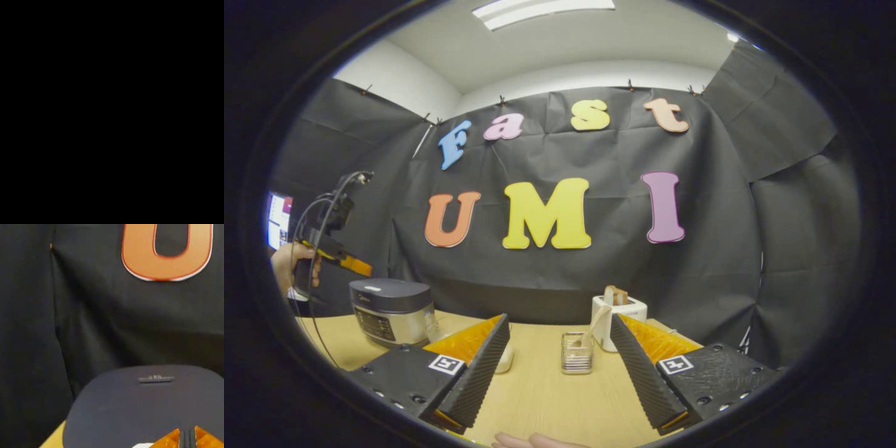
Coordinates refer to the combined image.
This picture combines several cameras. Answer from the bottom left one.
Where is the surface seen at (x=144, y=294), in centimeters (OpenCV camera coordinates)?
(8.9, -13.4, 62.5)

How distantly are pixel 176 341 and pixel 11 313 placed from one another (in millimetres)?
573

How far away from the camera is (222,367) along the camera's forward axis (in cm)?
56.4

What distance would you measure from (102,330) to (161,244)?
378mm

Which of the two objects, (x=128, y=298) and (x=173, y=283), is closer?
(x=173, y=283)

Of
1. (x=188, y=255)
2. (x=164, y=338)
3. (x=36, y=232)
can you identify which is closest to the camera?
(x=188, y=255)

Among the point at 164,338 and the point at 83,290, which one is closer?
the point at 164,338

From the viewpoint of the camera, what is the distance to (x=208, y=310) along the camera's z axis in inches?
21.11

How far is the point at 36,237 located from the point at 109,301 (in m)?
0.41

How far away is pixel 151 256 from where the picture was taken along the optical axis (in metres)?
0.59

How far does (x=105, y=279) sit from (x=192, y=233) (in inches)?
11.83

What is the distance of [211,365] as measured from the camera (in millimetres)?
584

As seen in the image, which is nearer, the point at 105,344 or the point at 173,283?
the point at 173,283

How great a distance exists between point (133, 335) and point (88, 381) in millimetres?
318

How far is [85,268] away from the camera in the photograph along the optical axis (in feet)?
2.30

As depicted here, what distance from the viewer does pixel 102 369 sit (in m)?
0.83

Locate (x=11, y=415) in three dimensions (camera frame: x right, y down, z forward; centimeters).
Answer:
(-42.9, 33.5, 77.1)

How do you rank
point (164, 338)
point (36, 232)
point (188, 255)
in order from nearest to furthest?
1. point (188, 255)
2. point (164, 338)
3. point (36, 232)

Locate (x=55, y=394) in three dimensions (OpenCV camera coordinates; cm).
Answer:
(-24.1, 25.6, 85.9)

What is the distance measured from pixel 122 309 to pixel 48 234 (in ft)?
1.48

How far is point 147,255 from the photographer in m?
0.59

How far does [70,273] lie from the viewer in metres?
0.74

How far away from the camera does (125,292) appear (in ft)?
2.14
